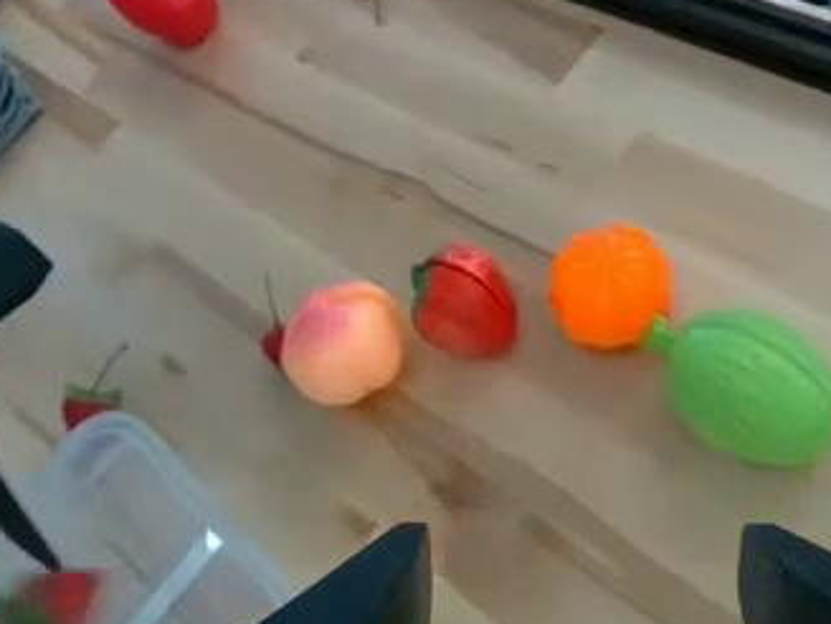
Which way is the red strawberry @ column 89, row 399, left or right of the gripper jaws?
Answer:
left
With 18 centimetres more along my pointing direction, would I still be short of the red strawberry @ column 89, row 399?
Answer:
yes
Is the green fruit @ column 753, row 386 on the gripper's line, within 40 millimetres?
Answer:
no
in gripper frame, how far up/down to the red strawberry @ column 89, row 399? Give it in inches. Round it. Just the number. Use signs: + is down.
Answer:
3
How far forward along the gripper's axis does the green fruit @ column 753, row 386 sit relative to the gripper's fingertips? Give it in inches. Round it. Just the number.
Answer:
7
